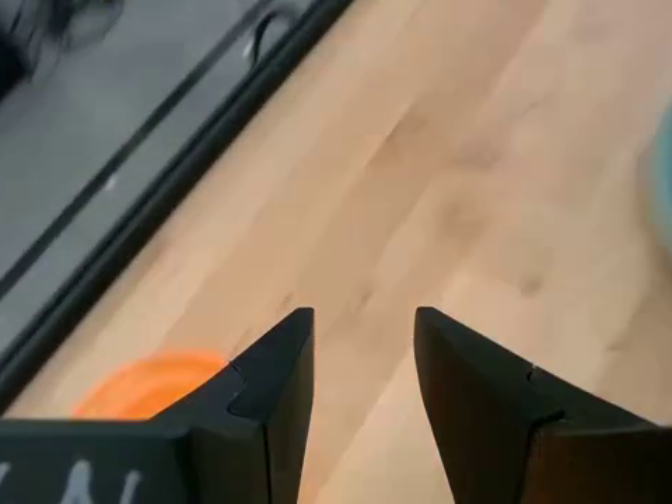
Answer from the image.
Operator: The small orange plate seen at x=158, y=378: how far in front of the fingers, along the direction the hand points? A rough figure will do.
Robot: ~5 inches.
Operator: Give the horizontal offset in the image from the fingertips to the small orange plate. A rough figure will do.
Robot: Left: 4 inches.
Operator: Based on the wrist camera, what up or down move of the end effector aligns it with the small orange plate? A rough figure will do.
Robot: Down: 4 inches.
